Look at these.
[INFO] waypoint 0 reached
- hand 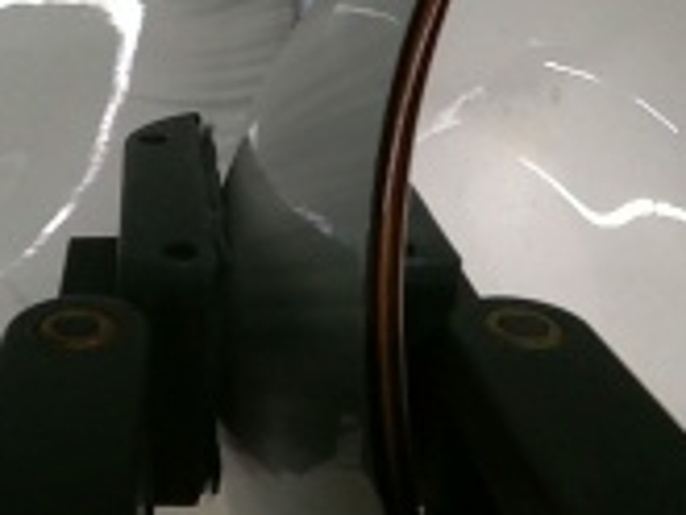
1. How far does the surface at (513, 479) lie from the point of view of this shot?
That's 64 millimetres.
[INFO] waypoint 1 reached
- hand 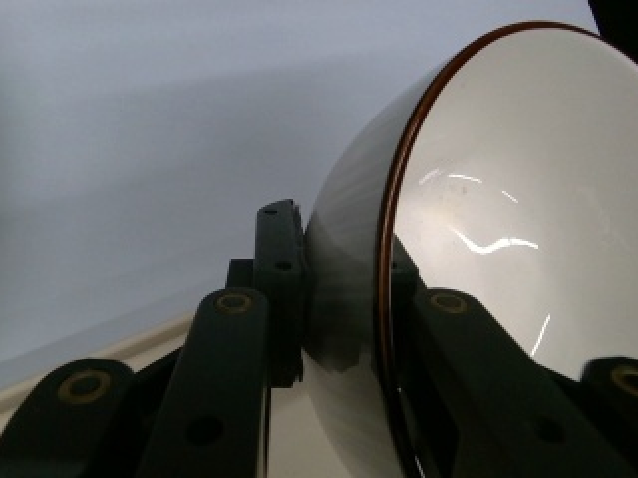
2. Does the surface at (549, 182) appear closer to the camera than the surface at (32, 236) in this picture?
No.
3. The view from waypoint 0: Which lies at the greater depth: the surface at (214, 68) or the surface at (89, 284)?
I think the surface at (214, 68).
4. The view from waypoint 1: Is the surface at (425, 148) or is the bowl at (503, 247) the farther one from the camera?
The bowl at (503, 247), by depth.
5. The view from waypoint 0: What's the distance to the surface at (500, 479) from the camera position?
The camera is 65 millimetres from the surface at (500, 479).
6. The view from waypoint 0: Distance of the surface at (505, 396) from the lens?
About 68 millimetres from the camera.
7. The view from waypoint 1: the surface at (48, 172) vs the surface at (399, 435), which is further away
That's the surface at (48, 172).
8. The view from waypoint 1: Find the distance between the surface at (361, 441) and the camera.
That's 80 millimetres.
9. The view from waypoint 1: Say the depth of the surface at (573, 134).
Close to 141 millimetres.
